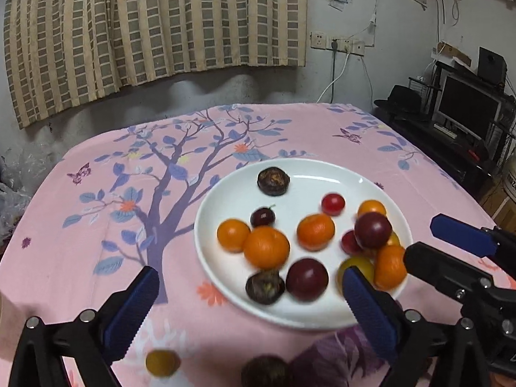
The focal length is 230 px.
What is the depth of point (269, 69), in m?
0.915
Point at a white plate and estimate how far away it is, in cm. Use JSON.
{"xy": [216, 207], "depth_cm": 27.7}
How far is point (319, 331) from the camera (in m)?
0.177
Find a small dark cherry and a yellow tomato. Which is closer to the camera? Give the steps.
Small dark cherry: pixel (262, 217), depth ~ 25.5 cm
Yellow tomato: pixel (162, 363), depth ~ 14.4 cm
Depths: 14.4 < 25.5
Closer to the camera: yellow tomato
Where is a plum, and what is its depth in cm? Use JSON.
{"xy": [372, 230], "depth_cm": 18.7}
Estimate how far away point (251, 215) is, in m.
0.264
